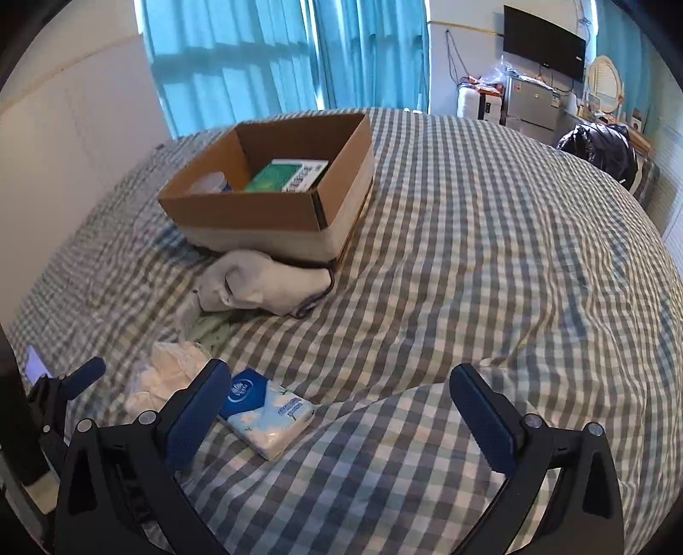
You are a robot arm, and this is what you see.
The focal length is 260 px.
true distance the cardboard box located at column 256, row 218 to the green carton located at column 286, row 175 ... 7.1 cm
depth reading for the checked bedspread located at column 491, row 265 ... 25.1 cm
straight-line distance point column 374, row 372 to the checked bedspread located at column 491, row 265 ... 16.9 cm
